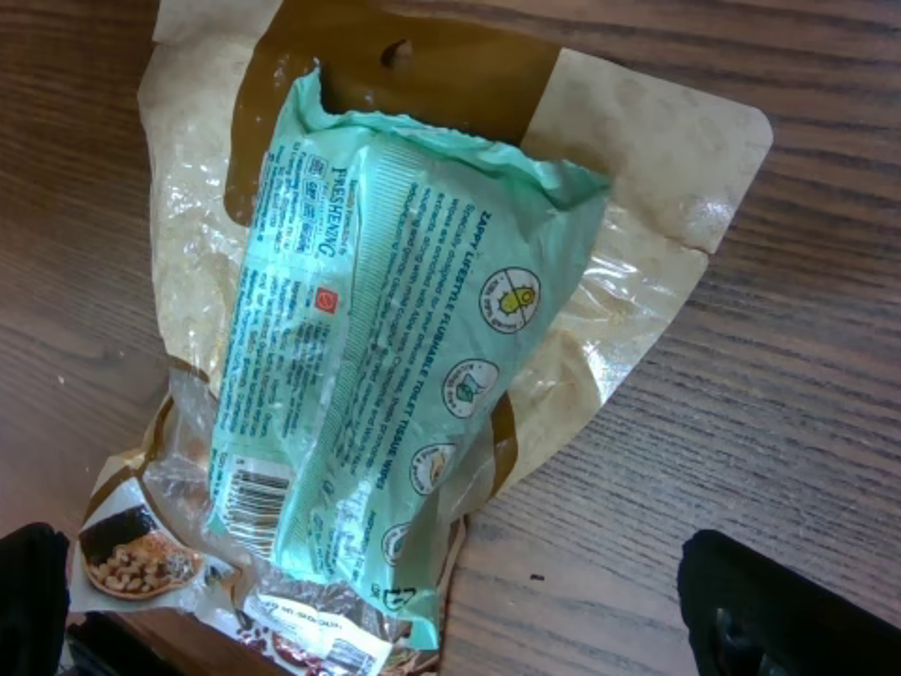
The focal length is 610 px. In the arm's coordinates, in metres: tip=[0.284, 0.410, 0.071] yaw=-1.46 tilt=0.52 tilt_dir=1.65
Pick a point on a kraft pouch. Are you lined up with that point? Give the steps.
Kraft pouch: pixel (648, 207)
Going straight down, the gripper lands at: (500, 415)
Offset right in the picture ≈ 0.021 m
Offset up in the picture ≈ 0.044 m
Picture right, in the arm's axes = (cos(yaw), sin(yaw)) = (cos(-1.46), sin(-1.46)) = (0.111, -0.994)
Picture up, in the arm's axes = (-sin(yaw), cos(yaw)) = (0.994, 0.111)
Move = offset right · picture right + offset up · picture up = 0.021 · (0.111, -0.994) + 0.044 · (0.994, 0.111) = (0.046, -0.016) m
New position = tip + move = (0.284, 0.410) + (0.046, -0.016) = (0.330, 0.394) m
Distance to move = √(0.046² + (-0.016)²) = 0.049 m
Lined up (within 0.02 m)? 0.049 ≥ 0.02, so no
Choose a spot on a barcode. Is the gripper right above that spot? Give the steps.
Barcode: pixel (254, 492)
Going straight down, the gripper lands at: (500, 415)
Offset right in the picture ≈ -0.052 m
Offset up in the picture ≈ -0.025 m
Picture right, in the arm's axes = (cos(yaw), sin(yaw)) = (cos(-1.46), sin(-1.46)) = (0.111, -0.994)
Picture up, in the arm's axes = (-sin(yaw), cos(yaw)) = (0.994, 0.111)
Move = offset right · picture right + offset up · picture up = -0.052 · (0.111, -0.994) + (-0.025) · (0.994, 0.111) = (-0.031, 0.049) m
New position = tip + move = (0.284, 0.410) + (-0.031, 0.049) = (0.253, 0.459) m
Distance to move = √((-0.031)² + 0.049²) = 0.058 m
Lined up (within 0.02 m)? 0.058 ≥ 0.02, so no
